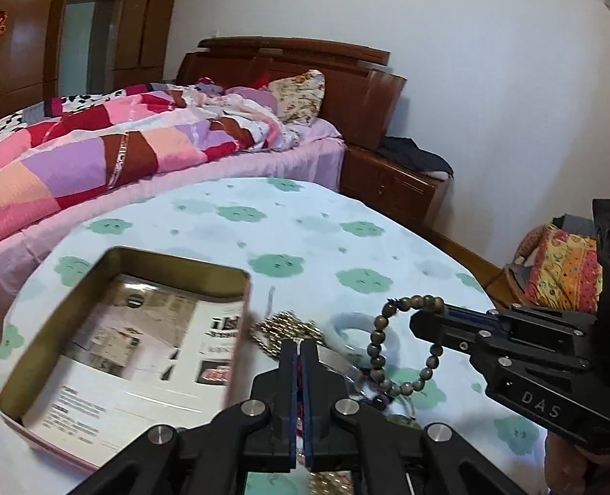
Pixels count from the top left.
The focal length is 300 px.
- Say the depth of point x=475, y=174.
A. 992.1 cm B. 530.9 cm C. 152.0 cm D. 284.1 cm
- C
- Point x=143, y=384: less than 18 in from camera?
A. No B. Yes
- B
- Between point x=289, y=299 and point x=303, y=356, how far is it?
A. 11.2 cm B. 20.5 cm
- B
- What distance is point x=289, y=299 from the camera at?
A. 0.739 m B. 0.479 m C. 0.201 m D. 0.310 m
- D
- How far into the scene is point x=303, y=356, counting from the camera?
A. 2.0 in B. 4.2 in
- B
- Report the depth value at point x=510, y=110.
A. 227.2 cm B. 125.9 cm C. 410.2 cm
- B
